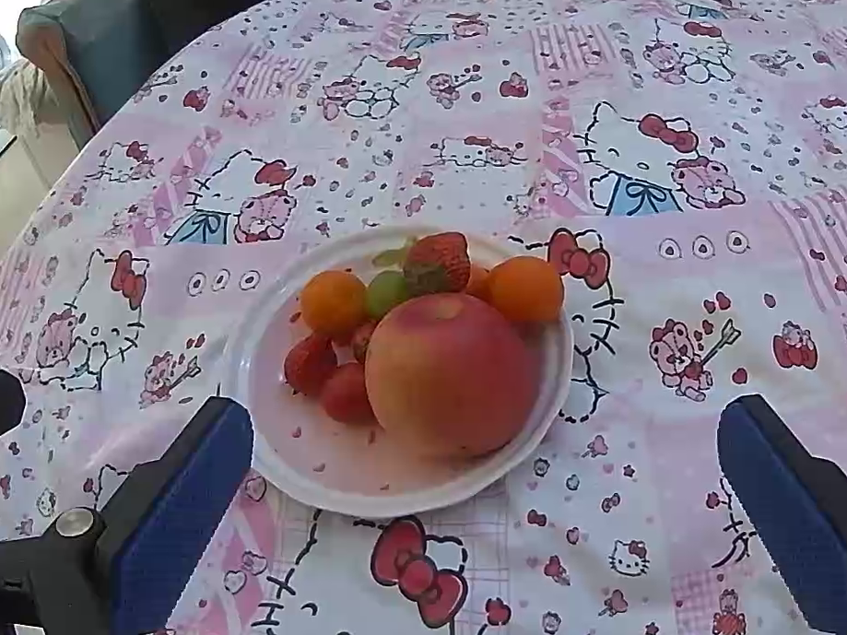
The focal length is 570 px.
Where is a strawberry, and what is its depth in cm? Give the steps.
Position in the image: (438, 264)
Edge pixels: (402, 266), (469, 260)
Apparent size = sqrt((469 - 402)**2 + (266 - 260)**2) = 67 px
Real size ~ 3.5 cm
Distance from the camera = focal length * real size / apparent size = 570 * 3.5 / 67 = 29.8 cm
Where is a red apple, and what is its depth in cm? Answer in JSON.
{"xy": [452, 377], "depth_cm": 24.0}
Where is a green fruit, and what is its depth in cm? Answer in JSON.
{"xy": [386, 289], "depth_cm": 30.5}
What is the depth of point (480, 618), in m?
0.204
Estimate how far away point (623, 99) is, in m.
0.471
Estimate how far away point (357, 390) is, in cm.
28.6
